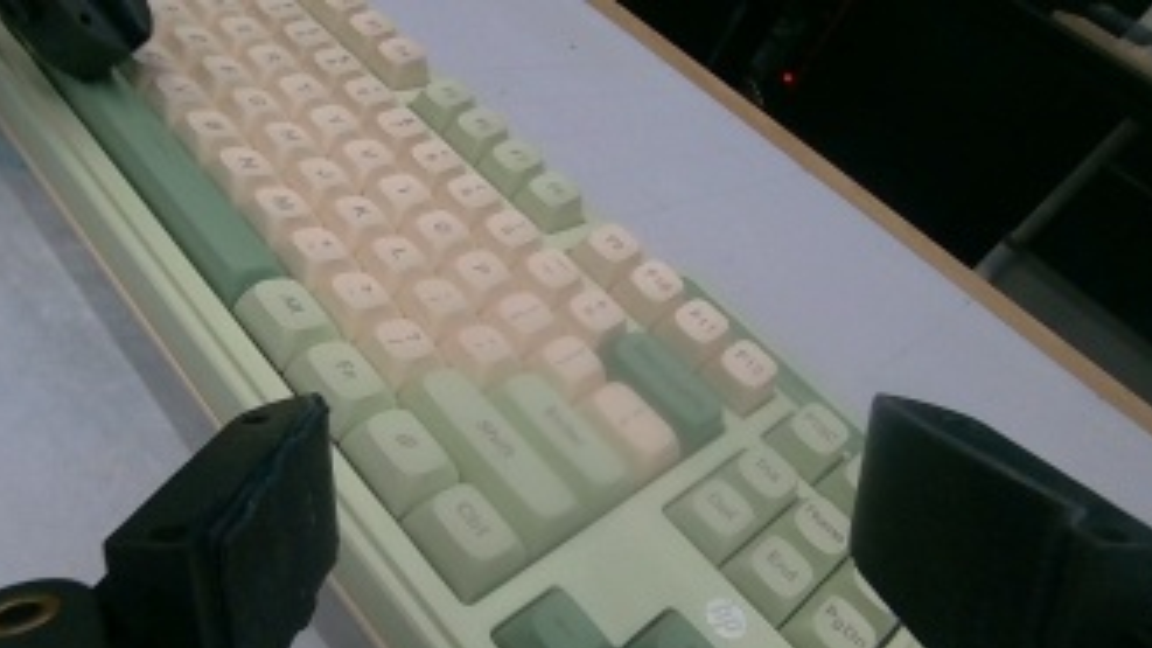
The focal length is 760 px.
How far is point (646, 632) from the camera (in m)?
0.16
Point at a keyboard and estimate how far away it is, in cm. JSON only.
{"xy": [632, 625], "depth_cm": 16.3}
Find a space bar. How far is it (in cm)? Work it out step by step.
Pixel: (211, 236)
Opposite edges: (142, 193), (186, 159)
Size in pixels = sqrt((186 - 142)**2 + (193 - 159)**2) = 56 px
True size ~ 1.5 cm
Depth = focal length * true size / size in pixels = 760 * 1.5 / 56 = 20.4 cm
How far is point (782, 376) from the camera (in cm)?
23.4
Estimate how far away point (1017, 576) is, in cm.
7.4
